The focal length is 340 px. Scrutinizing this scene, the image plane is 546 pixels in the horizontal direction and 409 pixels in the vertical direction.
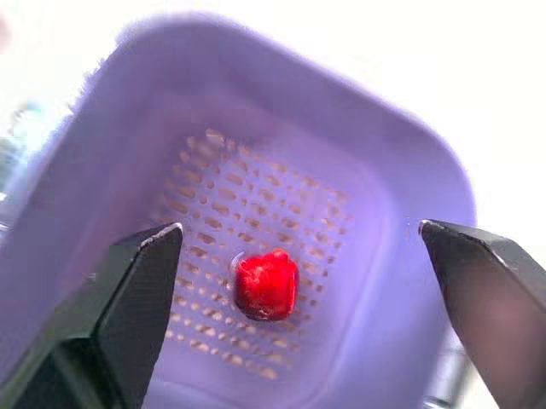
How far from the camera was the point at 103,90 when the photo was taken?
0.10 meters

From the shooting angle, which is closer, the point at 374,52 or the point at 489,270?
the point at 489,270

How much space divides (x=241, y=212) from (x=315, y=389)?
0.10m

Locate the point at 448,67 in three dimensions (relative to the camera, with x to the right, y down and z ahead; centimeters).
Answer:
(10.9, -8.8, 20.6)

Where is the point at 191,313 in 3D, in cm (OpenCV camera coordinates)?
(-4.0, 5.1, 16.0)

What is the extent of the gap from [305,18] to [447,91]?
0.320ft

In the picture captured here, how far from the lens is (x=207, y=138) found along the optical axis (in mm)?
165

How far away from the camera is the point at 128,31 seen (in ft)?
0.33

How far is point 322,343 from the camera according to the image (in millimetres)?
169

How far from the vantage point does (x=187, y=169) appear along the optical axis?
16.2cm

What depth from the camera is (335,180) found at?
0.576 feet

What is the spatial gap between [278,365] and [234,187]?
0.09 metres

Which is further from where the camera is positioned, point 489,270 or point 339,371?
point 339,371

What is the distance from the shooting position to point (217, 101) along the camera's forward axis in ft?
0.52

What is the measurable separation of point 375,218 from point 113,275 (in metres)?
0.14

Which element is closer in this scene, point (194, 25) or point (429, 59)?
point (194, 25)

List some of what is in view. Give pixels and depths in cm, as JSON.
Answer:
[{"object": "single loose cherry", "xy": [266, 284], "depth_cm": 15.0}]

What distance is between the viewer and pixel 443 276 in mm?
86
